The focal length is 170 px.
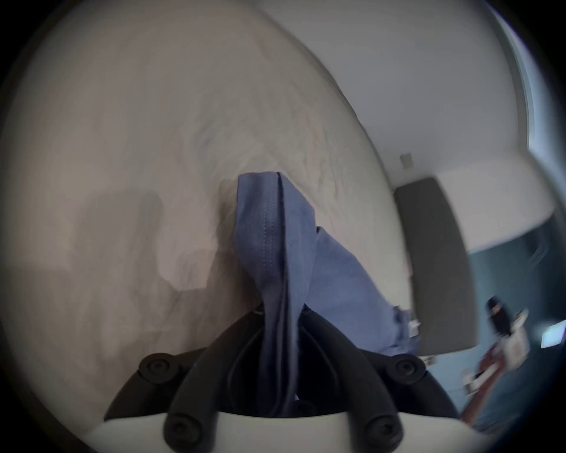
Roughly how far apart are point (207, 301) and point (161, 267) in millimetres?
39

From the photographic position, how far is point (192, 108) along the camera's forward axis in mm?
115

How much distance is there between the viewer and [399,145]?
1.101m

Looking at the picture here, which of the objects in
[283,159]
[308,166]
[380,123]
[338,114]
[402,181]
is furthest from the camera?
[402,181]

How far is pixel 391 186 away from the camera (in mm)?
1448

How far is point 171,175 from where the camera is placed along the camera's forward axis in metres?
0.098

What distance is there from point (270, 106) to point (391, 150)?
4.751ft

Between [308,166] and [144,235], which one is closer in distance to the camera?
[144,235]

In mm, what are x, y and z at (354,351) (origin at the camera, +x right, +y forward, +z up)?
(30, 54, -52)

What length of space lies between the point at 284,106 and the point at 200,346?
13.28 inches

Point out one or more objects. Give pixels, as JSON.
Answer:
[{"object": "blue short-sleeved shirt", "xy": [275, 245]}]

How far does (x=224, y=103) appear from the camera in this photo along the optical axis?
14.5 cm

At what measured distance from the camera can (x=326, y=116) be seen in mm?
420

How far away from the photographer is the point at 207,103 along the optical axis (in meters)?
0.128

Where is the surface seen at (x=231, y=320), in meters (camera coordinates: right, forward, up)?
(-0.038, 0.107, -0.069)

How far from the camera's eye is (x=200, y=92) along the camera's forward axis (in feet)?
0.401

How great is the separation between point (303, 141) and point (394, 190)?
1558mm

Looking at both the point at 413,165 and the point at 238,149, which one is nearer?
the point at 238,149
